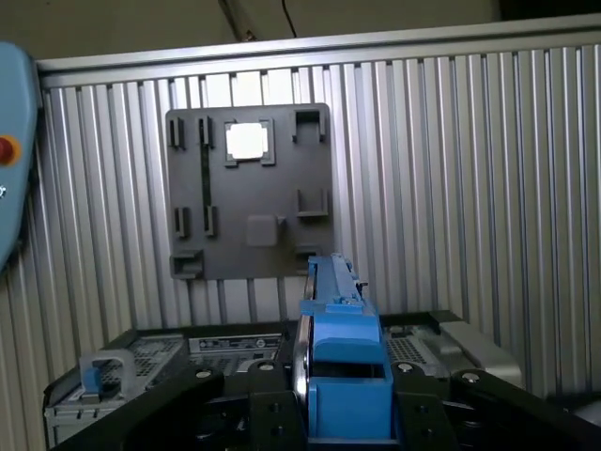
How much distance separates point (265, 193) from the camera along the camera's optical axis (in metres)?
0.466

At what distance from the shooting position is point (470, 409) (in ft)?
0.348

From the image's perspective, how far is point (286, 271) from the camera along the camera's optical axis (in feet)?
1.545

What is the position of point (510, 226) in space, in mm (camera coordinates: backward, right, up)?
(-471, 268, 5)

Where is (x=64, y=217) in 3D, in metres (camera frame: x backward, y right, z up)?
(-0.474, -0.303, 0.017)

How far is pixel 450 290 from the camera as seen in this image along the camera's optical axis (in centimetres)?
47.6

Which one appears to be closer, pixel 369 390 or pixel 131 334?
pixel 369 390

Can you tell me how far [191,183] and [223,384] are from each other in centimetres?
38.7

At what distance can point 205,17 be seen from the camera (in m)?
1.247

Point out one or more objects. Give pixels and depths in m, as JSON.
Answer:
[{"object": "disk", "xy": [351, 411], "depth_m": 0.099}]

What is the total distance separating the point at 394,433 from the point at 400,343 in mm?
327

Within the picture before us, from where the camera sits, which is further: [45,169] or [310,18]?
[310,18]

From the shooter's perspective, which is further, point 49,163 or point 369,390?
point 49,163

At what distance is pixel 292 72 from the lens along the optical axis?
1.529ft

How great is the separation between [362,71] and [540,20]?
0.231 meters

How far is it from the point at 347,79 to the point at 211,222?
0.246m

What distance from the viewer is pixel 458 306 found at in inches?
18.77

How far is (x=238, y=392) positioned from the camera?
108 millimetres
